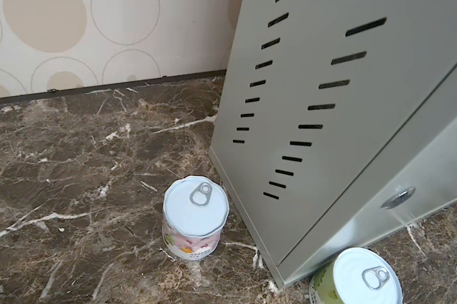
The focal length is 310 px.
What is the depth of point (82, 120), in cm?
46.4
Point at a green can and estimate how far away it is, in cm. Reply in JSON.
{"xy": [353, 287], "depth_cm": 32.1}
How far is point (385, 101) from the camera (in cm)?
18.6
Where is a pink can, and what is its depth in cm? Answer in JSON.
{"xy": [195, 198], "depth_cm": 34.9}
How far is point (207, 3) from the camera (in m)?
0.503
